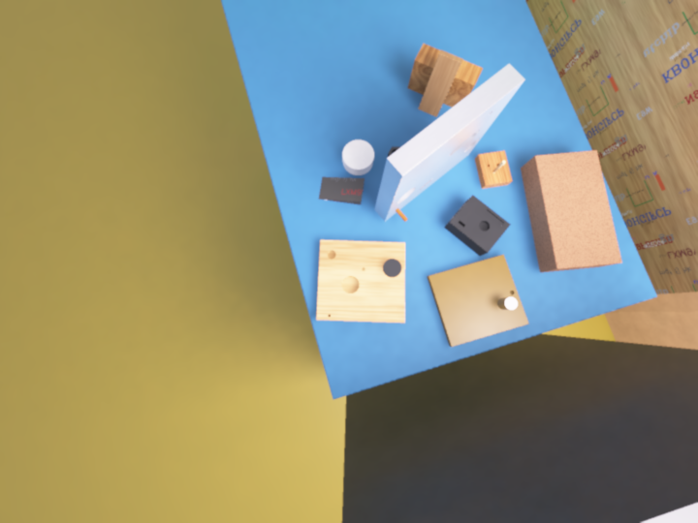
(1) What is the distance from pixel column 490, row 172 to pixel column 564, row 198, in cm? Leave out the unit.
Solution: 13
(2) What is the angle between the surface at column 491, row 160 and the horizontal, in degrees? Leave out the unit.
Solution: 1
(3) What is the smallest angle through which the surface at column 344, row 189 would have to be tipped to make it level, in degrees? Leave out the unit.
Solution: 14
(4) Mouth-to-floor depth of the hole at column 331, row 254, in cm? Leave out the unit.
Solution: 1
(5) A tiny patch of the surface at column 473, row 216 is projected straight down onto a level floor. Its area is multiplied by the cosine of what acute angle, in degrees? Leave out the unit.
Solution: 0
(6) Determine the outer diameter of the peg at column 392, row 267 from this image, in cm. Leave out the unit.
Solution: 3
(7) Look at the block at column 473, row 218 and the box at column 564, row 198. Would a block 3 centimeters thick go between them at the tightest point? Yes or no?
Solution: yes
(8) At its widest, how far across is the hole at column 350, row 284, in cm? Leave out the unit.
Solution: 3
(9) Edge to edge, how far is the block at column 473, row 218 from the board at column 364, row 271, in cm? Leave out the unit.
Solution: 8
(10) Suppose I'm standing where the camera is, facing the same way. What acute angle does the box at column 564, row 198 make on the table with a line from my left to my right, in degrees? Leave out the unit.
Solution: 85
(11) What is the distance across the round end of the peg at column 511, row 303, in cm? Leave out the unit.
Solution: 2
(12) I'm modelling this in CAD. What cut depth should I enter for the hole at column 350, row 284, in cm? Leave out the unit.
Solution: 1
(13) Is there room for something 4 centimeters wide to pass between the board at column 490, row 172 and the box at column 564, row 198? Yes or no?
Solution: no
